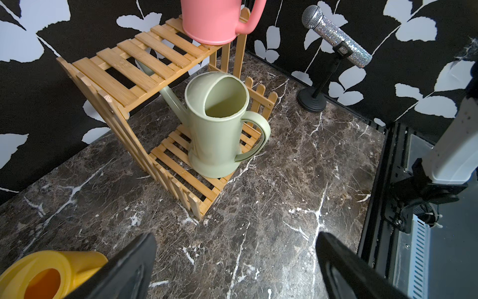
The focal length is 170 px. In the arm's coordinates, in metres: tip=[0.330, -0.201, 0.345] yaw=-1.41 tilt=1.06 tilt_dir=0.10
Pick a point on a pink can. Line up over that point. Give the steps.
Pink can: at (213, 25)
Spot straight below the gripper: (218, 257)
Error right in the picture ≈ -0.031 m
Error up in the picture ≈ 0.264 m
Picture right, in the arm's axes = (cos(yaw), sin(yaw)) = (cos(-1.41), sin(-1.41)) = (0.160, -0.987)
Picture up, in the arm's axes = (-sin(yaw), cos(yaw)) = (0.987, 0.160)
Move = error right × picture right + error up × picture up = -0.031 × (0.160, -0.987) + 0.264 × (0.987, 0.160) = (0.256, 0.073) m
New position = tip + move = (0.330, -0.201) + (0.256, 0.073) = (0.586, -0.128) m
Distance to move = √(0.256² + 0.073²) = 0.266 m
Lined up before moving (within 0.02 m)? 0.266 ≥ 0.02, so no
